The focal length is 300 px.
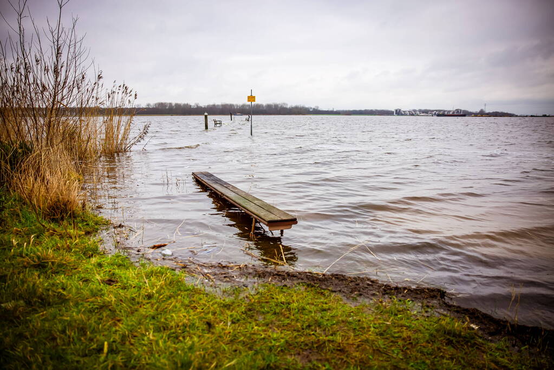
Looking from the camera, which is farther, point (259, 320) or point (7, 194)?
point (7, 194)

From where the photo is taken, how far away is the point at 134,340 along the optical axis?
209cm

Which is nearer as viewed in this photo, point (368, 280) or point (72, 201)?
point (368, 280)

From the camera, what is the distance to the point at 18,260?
302 centimetres

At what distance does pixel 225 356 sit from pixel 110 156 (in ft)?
42.5

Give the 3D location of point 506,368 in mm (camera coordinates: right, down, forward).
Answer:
(1625, 1298, 2156)

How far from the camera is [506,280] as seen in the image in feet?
11.9

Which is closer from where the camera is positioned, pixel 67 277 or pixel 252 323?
pixel 252 323

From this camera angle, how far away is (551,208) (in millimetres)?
6641

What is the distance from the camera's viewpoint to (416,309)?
111 inches

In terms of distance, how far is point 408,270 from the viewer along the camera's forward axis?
12.5ft

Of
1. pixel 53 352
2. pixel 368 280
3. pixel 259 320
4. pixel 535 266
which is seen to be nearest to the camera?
pixel 53 352

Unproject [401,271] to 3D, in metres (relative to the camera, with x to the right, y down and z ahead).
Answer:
(1.54, 1.07, 3.76)

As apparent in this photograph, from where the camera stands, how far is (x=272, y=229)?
171 inches

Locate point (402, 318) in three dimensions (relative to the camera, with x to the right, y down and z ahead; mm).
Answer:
(1065, 1139, 2588)

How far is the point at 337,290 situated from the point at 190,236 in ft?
8.19

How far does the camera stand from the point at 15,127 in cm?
574

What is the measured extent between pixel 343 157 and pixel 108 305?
13.6 metres

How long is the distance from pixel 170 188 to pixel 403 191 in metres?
6.12

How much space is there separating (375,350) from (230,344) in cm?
102

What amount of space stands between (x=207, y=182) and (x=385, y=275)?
5021 millimetres

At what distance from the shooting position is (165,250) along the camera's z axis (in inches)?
158

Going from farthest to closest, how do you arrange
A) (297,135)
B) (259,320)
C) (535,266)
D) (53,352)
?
(297,135)
(535,266)
(259,320)
(53,352)
